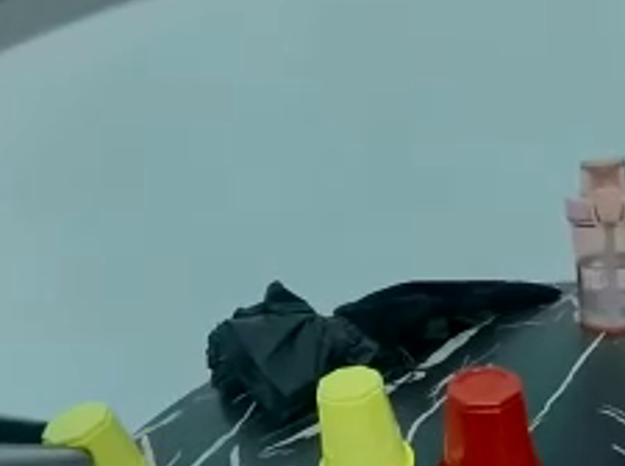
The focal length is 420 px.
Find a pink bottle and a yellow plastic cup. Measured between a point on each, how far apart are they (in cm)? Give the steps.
Pink bottle: at (606, 217), depth ≈ 33.6 cm
Yellow plastic cup: at (368, 459), depth ≈ 27.6 cm
Difference in the image plane ≈ 31.1 cm
Depth difference = 33.6 − 27.6 = 6.0 cm
Straight-line distance = √(difference in the image plane² + depth difference²) = √(31.1² + 6.0²) = 31.7 cm
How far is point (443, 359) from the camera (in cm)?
43.8
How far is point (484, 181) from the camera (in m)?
0.718
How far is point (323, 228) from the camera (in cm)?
71.7
